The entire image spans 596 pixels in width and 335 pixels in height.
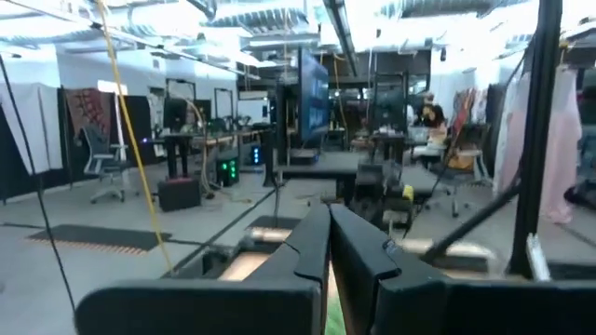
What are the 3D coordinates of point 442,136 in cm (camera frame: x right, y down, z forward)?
(192.9, -46.4, 407.4)

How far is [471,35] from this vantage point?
4.900 metres

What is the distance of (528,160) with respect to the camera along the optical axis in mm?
688

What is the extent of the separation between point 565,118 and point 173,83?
5693 millimetres

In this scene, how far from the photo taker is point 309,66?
55.33 inches

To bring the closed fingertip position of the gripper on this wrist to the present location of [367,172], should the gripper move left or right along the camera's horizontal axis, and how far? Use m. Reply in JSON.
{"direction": "right", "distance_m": 0.148}

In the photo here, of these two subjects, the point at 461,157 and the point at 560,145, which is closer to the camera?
the point at 560,145

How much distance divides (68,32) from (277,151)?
5.497m

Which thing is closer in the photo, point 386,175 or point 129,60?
point 386,175

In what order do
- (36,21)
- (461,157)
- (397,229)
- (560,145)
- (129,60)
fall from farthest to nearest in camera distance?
1. (129,60)
2. (36,21)
3. (461,157)
4. (560,145)
5. (397,229)

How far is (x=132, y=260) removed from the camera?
2687mm

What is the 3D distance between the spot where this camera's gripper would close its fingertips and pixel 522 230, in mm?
811

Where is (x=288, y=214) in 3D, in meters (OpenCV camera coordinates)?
(-0.154, 0.553, 3.799)

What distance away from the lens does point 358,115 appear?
15.222ft

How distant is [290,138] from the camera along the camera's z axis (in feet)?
5.019

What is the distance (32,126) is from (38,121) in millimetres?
118

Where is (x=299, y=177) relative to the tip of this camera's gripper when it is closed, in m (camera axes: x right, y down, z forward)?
(-0.016, 0.014, 1.367)

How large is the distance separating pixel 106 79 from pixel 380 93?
5193 millimetres

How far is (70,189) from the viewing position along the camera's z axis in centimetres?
511.9

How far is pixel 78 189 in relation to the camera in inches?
201.90

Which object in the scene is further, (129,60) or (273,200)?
(129,60)

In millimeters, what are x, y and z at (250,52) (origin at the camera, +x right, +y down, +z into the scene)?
(-967, -2303, 5872)

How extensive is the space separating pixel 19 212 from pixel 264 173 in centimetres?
368.4

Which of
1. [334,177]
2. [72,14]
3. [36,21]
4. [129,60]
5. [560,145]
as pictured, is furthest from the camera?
[129,60]

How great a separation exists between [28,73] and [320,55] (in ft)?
15.739

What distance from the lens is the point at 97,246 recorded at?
9.752ft

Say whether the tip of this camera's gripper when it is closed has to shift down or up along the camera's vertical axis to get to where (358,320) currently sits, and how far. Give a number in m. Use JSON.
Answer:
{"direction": "down", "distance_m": 0.018}
